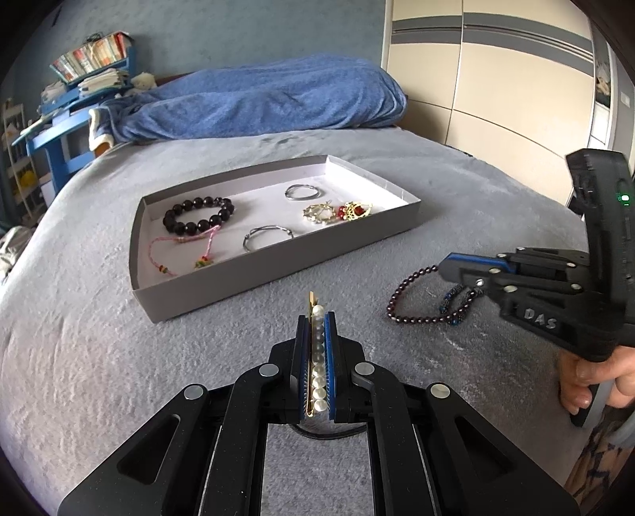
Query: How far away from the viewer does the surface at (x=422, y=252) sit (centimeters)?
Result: about 24.0 cm
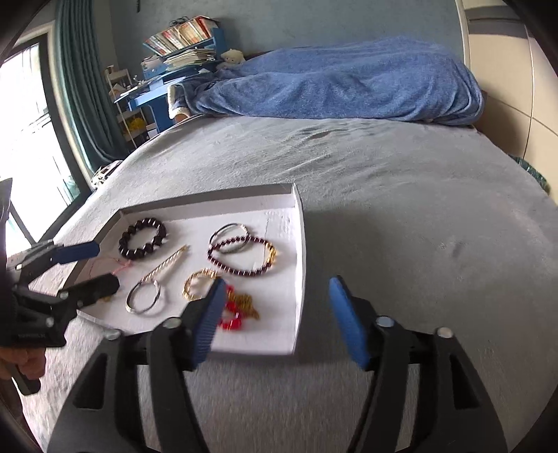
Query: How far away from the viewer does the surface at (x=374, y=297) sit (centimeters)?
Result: about 16.3 cm
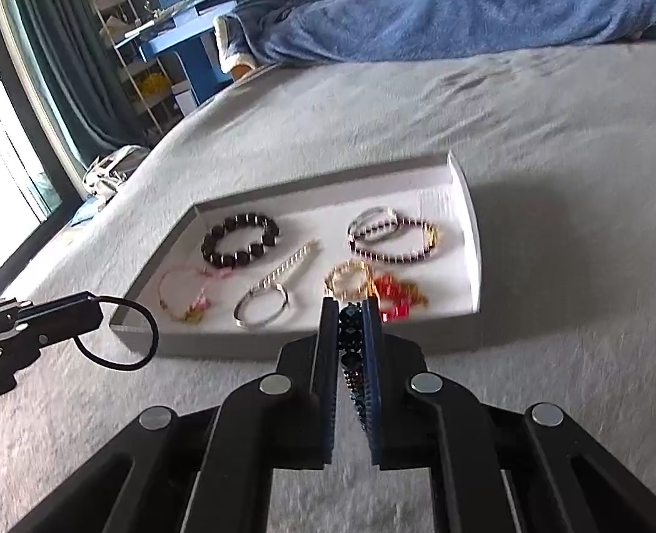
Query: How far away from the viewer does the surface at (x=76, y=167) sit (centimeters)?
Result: about 174.8 cm
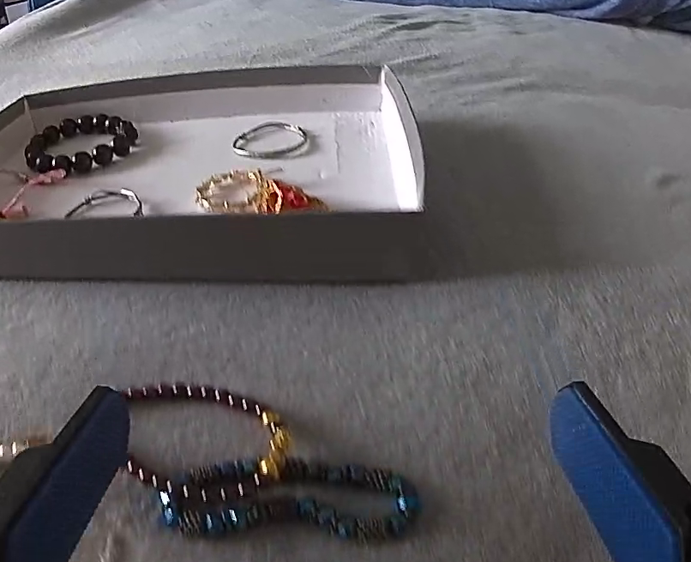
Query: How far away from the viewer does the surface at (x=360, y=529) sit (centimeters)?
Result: about 14.0 cm
